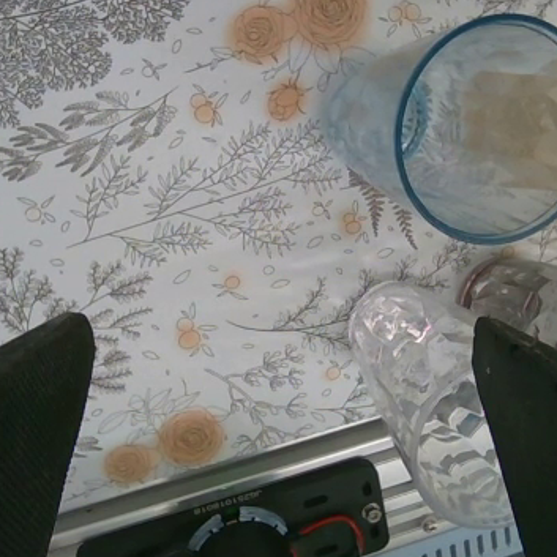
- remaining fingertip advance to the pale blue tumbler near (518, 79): 14.5 centimeters
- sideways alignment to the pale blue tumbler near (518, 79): 10.1 centimeters right
